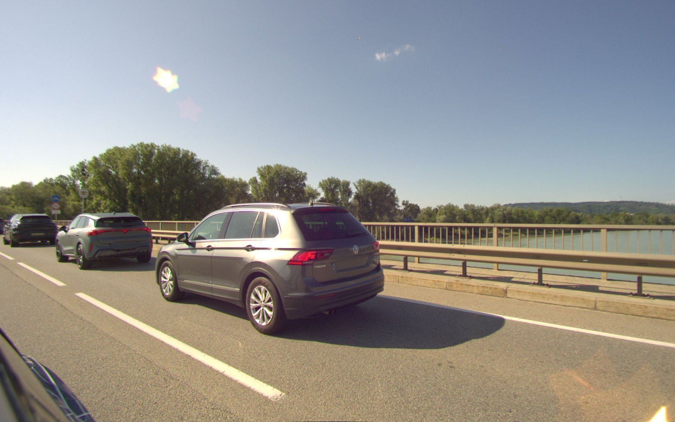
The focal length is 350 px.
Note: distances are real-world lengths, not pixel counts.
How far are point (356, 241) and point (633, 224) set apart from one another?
17.6 ft

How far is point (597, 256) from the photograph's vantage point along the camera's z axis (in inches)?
209

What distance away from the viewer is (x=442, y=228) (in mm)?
8364

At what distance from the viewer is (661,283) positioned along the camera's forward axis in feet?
19.7

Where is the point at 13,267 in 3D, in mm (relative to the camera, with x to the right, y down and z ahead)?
(-9806, 1732, 10798)

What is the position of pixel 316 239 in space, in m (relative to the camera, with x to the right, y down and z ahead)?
(-0.17, 0.32, 3.87)

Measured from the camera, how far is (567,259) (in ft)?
18.4

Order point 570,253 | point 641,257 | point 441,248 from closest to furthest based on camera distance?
point 641,257 < point 570,253 < point 441,248

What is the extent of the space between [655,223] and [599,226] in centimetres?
77

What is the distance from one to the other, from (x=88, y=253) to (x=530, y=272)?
10.9 m

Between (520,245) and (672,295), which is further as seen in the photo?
(520,245)

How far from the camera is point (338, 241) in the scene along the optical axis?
395cm

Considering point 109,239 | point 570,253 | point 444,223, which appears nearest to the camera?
point 570,253

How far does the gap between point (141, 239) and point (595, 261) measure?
1066 cm

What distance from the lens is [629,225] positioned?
6.18 metres

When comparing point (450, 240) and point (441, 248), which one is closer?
point (441, 248)

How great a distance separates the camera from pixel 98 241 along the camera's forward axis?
9472 millimetres

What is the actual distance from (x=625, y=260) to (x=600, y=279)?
1.60m

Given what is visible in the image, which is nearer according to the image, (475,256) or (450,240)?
(475,256)

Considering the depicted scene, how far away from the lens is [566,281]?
21.0ft

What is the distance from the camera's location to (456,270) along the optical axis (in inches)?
304

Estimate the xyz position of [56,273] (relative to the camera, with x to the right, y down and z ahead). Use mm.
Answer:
(-7359, 1655, 9374)

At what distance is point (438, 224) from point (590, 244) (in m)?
3.00
